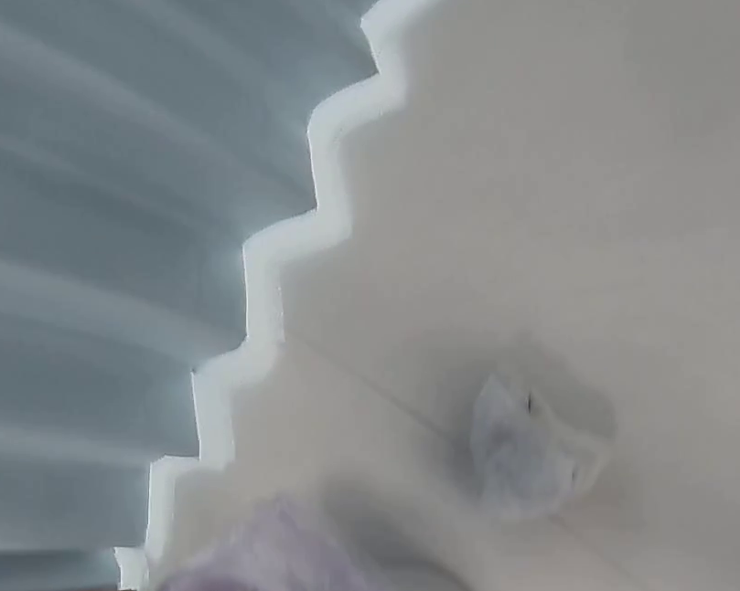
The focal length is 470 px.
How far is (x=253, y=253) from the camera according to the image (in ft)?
2.250

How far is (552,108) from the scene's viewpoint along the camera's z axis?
1.660 feet

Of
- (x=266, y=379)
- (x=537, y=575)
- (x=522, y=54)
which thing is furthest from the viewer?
(x=266, y=379)

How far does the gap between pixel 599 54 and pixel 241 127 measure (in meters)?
0.399

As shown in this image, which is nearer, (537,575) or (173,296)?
(537,575)

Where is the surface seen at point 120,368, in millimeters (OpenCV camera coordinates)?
(-331, 87, 568)

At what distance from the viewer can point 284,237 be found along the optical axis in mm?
677

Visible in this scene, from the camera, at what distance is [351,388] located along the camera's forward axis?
0.542m

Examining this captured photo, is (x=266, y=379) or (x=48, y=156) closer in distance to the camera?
(x=48, y=156)

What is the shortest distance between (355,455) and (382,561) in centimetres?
12.1

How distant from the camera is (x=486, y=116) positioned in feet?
1.816

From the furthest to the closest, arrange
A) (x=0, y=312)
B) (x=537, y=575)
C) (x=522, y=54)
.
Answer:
(x=522, y=54), (x=0, y=312), (x=537, y=575)

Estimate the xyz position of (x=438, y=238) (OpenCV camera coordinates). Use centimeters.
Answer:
(7.5, -6.3, 53.9)

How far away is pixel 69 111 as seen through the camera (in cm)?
40.5

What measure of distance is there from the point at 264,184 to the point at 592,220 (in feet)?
1.162

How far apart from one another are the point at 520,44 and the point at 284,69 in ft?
0.948

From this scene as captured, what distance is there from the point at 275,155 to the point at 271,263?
17.6 centimetres

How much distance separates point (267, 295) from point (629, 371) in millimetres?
473

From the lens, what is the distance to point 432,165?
1.891 feet

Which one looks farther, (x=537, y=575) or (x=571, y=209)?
(x=571, y=209)

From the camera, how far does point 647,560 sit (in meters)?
0.321

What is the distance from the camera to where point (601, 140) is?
46.5cm

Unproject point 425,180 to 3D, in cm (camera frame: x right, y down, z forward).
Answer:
(6.7, -13.6, 57.6)
